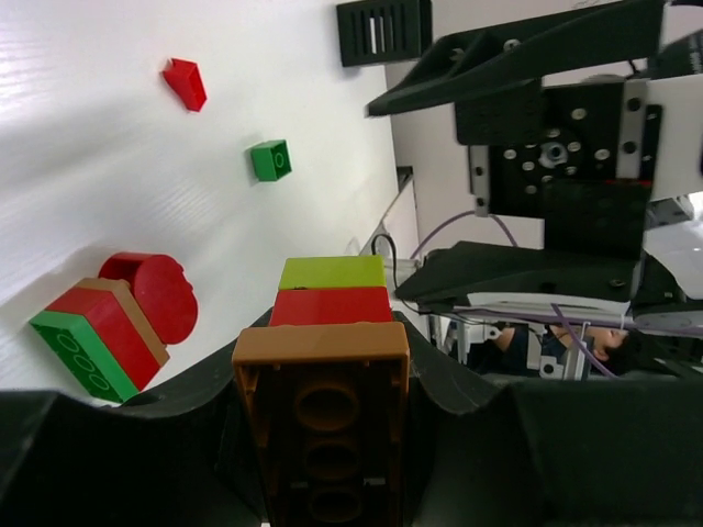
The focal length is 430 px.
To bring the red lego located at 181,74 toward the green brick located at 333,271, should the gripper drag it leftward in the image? No.
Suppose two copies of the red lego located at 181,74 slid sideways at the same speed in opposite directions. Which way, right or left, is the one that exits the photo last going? Right.
